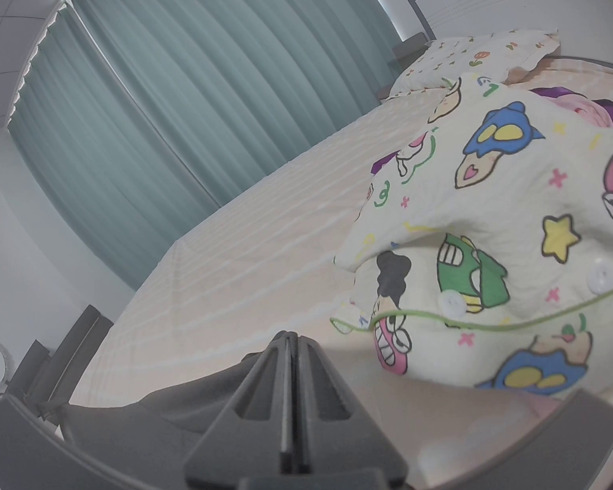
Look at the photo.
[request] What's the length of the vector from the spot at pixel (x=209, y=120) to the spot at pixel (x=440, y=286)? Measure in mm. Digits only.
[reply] 1473
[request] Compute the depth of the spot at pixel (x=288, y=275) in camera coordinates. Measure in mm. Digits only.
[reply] 293
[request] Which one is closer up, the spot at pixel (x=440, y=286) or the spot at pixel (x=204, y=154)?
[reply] spot at pixel (x=440, y=286)
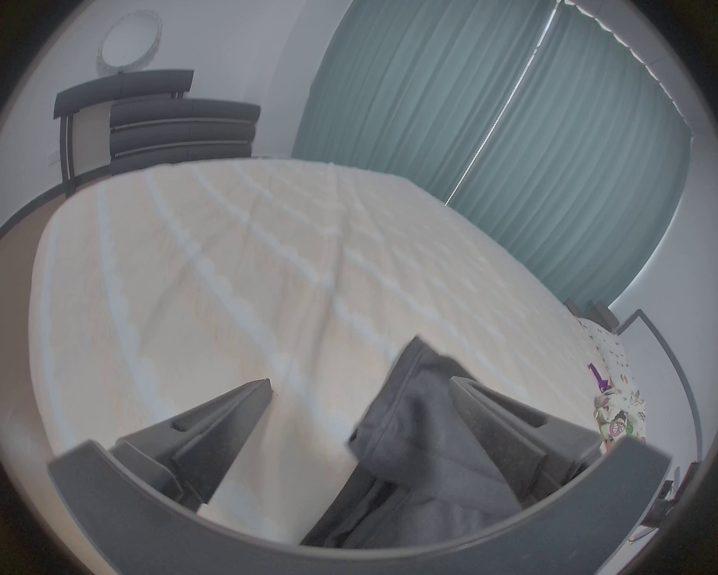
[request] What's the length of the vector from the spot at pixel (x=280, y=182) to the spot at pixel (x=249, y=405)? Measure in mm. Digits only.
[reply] 369
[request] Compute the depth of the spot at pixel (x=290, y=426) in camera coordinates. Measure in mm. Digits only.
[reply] 93
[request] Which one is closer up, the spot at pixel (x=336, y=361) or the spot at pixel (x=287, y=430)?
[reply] spot at pixel (x=287, y=430)
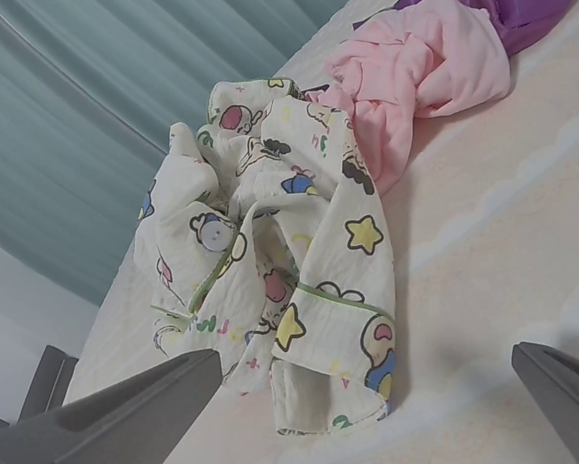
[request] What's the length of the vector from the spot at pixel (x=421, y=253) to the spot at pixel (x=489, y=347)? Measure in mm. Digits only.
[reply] 69
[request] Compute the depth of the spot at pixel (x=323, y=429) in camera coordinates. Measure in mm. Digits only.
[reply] 157
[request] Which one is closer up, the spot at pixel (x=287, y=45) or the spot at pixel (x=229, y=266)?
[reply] spot at pixel (x=229, y=266)
